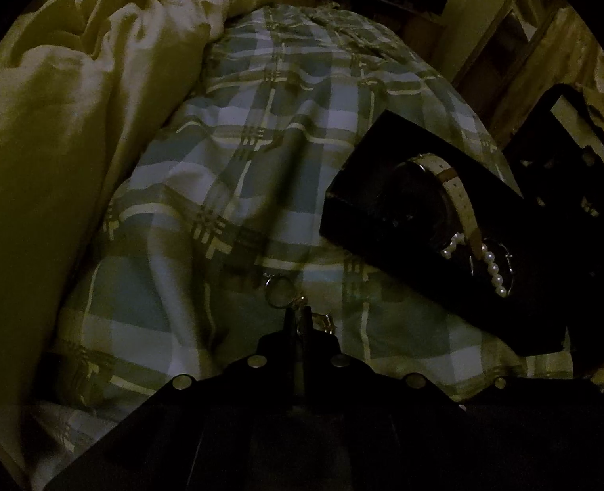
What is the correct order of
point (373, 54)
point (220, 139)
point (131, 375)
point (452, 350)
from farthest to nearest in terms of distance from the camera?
1. point (373, 54)
2. point (220, 139)
3. point (452, 350)
4. point (131, 375)

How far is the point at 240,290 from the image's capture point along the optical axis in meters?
0.122

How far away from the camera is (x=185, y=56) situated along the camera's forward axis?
155 mm

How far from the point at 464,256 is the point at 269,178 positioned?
0.138 metres

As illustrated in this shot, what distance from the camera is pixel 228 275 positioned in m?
0.119

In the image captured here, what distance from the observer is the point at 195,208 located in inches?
4.30

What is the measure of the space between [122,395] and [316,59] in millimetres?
339

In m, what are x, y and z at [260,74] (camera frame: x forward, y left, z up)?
(0.187, 0.038, 0.163)

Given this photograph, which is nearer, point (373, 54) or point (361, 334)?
point (361, 334)

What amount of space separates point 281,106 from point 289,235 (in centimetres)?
10.9

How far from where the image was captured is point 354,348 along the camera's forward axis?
0.400 feet

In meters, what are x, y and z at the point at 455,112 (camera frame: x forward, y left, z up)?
(0.194, -0.166, 0.144)

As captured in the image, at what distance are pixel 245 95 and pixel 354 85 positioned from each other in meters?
0.095

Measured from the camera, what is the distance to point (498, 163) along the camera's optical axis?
179 mm

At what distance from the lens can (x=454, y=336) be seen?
122 millimetres

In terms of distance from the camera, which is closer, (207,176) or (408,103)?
(207,176)

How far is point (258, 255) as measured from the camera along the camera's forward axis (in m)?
0.129

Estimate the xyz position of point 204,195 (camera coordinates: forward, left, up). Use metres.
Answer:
(0.111, 0.048, 0.025)

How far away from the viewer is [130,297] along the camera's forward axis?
0.096 m

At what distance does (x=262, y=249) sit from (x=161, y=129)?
13.0 centimetres

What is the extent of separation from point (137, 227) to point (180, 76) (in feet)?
0.537

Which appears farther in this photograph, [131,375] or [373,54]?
[373,54]

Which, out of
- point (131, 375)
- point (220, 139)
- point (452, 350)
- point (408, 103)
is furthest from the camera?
point (408, 103)
